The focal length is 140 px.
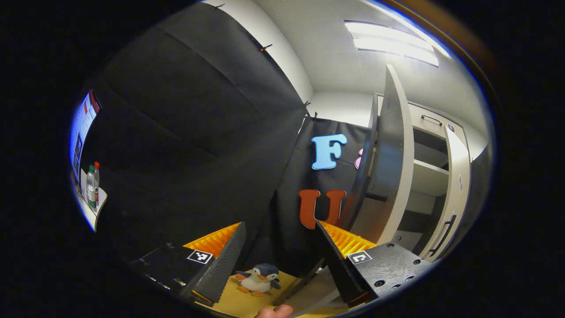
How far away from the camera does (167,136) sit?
42.3 cm

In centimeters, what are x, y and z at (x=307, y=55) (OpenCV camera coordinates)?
(36.6, -169.3, 143.5)

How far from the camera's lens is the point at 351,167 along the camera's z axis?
2.826ft

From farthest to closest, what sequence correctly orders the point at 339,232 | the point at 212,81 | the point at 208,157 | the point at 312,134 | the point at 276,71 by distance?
the point at 312,134 > the point at 276,71 > the point at 208,157 > the point at 212,81 > the point at 339,232

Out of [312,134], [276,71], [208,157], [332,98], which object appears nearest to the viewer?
[208,157]

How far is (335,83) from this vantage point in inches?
71.40

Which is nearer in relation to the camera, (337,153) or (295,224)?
(295,224)

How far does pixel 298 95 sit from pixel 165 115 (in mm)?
969

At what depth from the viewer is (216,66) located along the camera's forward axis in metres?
0.429

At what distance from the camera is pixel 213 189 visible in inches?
23.85

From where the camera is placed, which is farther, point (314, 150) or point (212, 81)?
point (314, 150)

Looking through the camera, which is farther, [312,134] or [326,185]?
[312,134]

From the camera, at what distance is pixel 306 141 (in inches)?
42.73

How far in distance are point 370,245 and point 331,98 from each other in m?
2.392

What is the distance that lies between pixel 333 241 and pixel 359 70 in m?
2.184

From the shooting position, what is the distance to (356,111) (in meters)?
1.674

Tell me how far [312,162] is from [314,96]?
1786 millimetres

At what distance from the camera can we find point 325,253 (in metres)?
0.096

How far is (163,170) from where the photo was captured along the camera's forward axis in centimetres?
43.9

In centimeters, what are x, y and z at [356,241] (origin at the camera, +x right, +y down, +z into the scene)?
(6.4, 7.8, 8.9)

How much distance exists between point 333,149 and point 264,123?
51.4 cm

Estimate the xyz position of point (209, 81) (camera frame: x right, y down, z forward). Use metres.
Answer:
(-0.306, -0.384, 0.450)

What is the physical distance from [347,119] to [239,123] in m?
1.549
